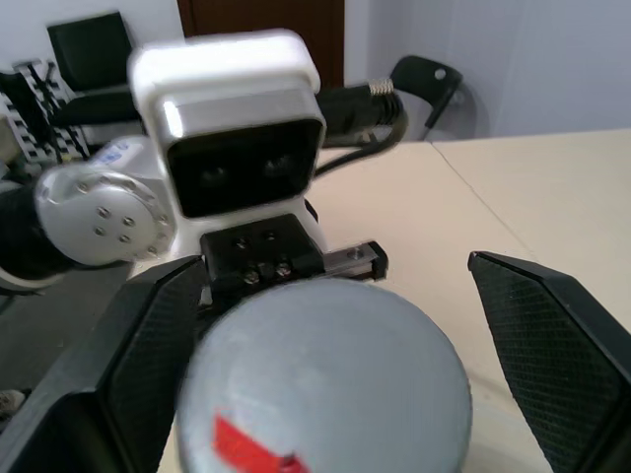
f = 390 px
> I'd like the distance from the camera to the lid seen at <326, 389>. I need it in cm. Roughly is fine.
The camera is 6 cm from the lid seen at <326, 389>.
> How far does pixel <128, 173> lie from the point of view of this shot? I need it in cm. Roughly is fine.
About 20 cm from the camera.
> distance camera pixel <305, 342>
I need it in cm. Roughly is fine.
That's 7 cm.
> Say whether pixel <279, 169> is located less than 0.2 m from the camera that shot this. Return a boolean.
true
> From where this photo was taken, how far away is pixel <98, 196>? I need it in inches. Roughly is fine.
Pixel <98, 196> sits about 8 in away.
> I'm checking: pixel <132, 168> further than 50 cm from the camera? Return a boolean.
false
